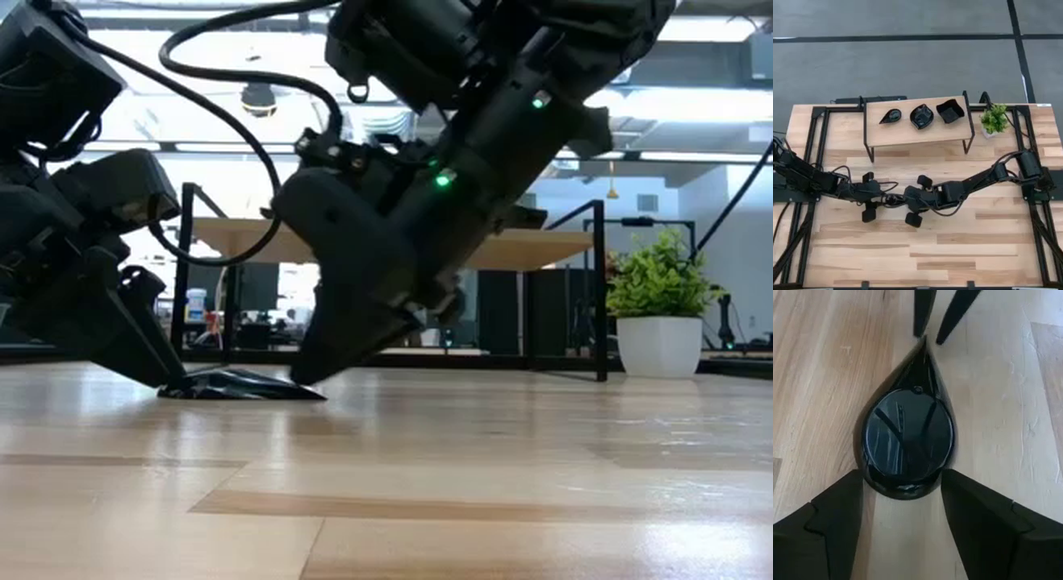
For the jaws to reach the glossy black teardrop plate at (906, 439), they need to travel 0.1 in right, 0.6 in up and 0.4 in forward.
